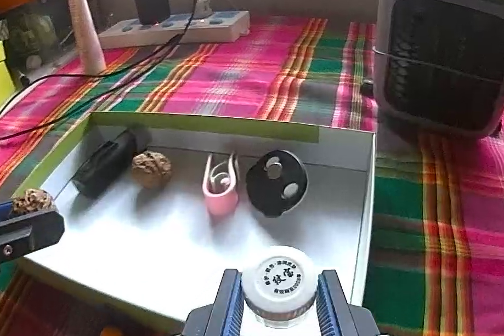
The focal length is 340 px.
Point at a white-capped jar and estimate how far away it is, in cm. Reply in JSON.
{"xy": [279, 285], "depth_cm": 11.2}
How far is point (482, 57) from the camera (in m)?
0.199
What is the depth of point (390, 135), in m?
0.266
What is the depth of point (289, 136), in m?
0.229
